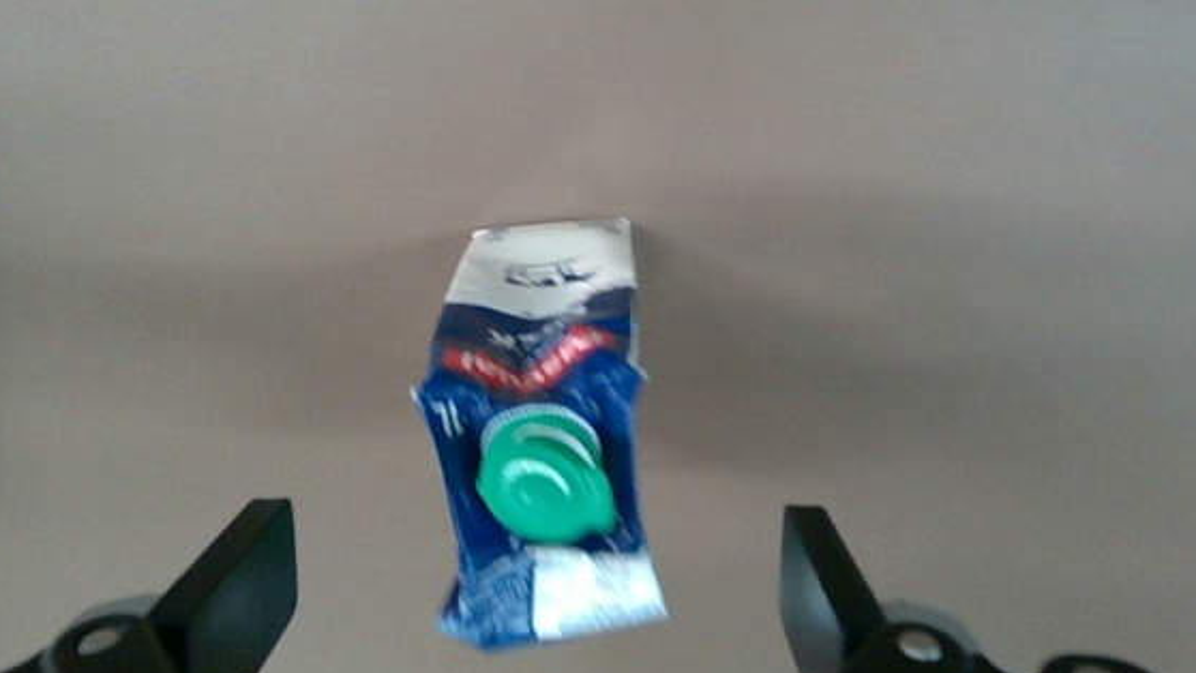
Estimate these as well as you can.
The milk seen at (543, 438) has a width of 5 cm.
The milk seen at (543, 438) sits 22 cm from the camera.
